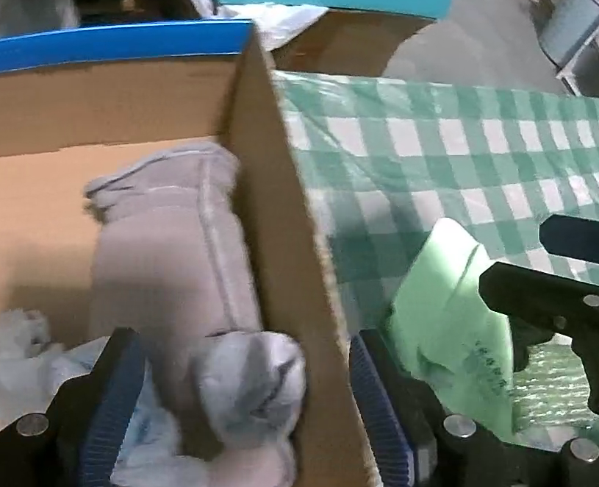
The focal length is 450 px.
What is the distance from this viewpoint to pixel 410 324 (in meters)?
0.310

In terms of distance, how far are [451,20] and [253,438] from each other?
1309 mm

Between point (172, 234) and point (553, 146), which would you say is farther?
point (553, 146)

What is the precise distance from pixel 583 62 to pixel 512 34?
0.256 meters

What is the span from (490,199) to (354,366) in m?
0.337

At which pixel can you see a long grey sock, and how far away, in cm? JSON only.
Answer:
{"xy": [173, 254], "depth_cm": 22.5}

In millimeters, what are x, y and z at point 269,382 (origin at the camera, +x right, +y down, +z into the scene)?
(-12, 63, 195)

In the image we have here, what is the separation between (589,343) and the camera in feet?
0.369

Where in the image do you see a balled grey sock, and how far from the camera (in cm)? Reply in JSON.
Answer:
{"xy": [254, 379], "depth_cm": 19.3}

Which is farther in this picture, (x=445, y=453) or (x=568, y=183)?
(x=568, y=183)

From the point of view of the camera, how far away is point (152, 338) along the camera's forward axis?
21.3cm

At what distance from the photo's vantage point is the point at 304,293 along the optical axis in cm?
20.0

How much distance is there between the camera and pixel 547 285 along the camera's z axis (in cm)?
13.6

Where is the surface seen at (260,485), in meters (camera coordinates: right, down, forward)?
(-0.017, 0.130, 0.216)

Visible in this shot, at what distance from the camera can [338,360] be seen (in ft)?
0.565

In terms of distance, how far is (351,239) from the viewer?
31.9cm

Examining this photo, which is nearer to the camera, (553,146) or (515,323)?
(515,323)

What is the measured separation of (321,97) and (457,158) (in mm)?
142

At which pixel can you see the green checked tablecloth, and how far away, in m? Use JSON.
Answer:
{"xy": [467, 151], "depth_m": 0.405}

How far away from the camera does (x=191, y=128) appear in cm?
30.3
